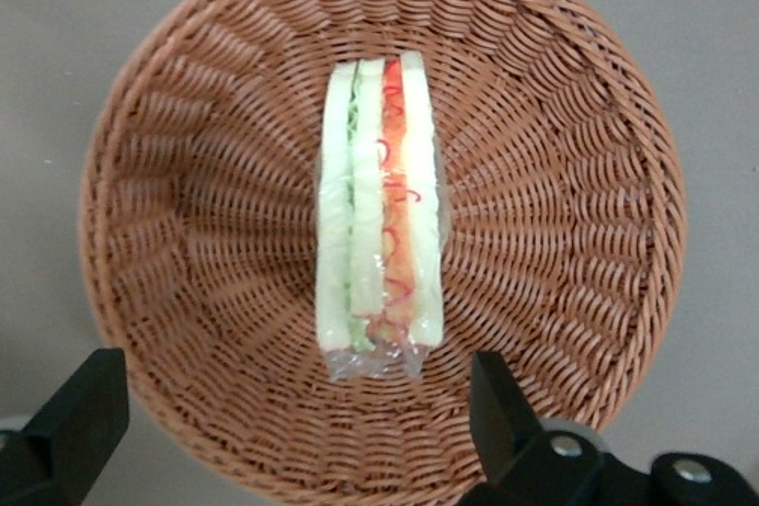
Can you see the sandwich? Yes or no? yes
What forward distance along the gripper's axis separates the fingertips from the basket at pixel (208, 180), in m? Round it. 0.17 metres
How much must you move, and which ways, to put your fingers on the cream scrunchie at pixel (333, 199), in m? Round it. can't see any cream scrunchie
